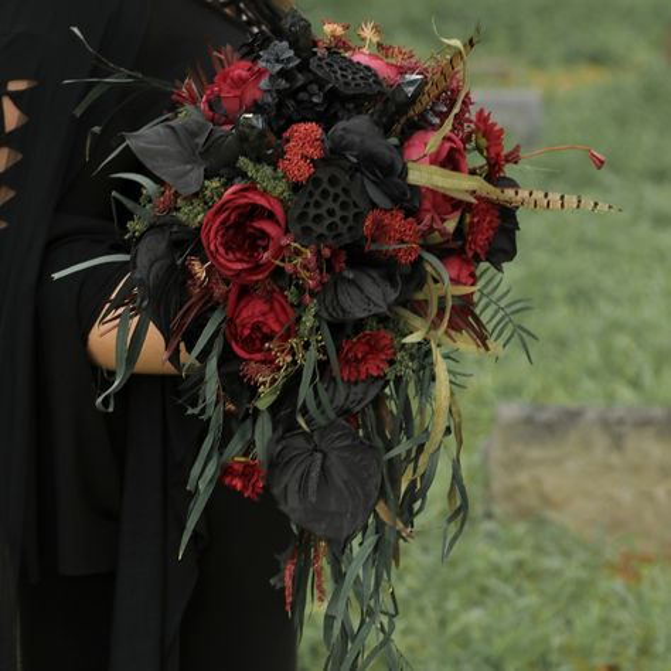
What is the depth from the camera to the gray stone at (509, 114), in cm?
1089.7
